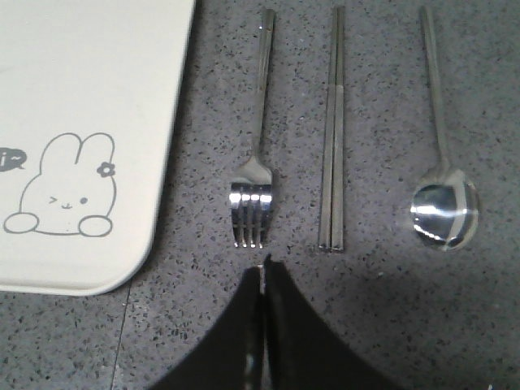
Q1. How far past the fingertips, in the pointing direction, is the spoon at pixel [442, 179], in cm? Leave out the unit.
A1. 12.8

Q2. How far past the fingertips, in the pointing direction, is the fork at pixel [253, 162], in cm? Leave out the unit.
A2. 12.9

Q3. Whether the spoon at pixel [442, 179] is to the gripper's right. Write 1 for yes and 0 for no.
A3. 1

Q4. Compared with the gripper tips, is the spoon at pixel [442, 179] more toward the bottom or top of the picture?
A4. top

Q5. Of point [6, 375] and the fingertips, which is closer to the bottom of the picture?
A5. point [6, 375]

